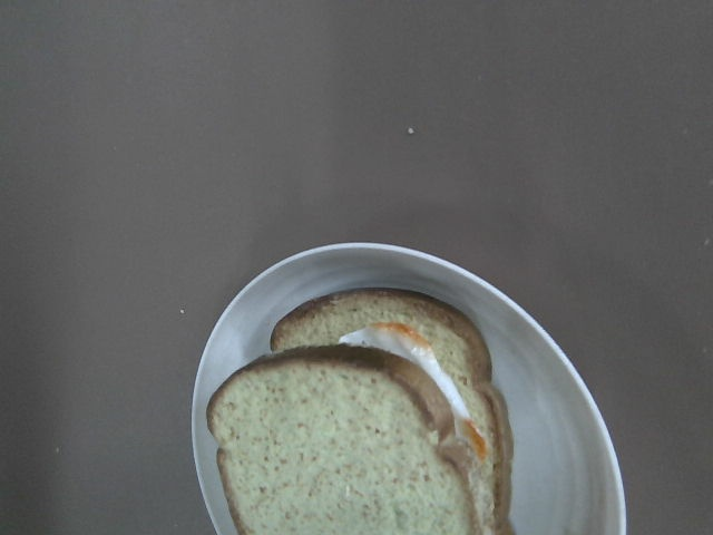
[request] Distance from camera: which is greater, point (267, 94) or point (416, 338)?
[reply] Point (267, 94).
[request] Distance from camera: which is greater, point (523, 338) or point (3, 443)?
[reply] Point (3, 443).
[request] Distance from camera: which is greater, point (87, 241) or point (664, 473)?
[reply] Point (87, 241).
